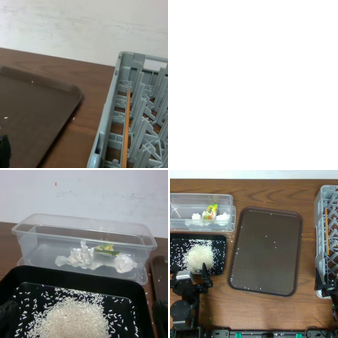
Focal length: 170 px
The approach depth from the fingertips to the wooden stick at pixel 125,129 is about 7.1in.
